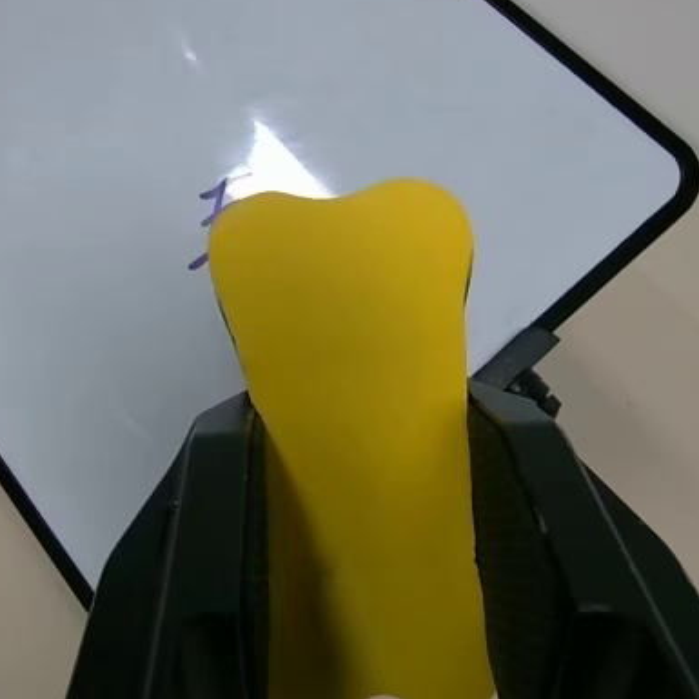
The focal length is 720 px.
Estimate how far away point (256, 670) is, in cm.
6.6
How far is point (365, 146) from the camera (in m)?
0.204
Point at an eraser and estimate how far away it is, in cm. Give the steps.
Position in the image: (356, 442)
Edge pixels: (338, 197), (369, 697)
Apparent span = √((369 - 338)² + (697 - 197)²) = 501 px
Real span ≈ 6.3 cm
Distance from the camera = focal length × real span / apparent span = 720 × 6.3 / 501 = 9.1 cm
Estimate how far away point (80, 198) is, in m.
0.217
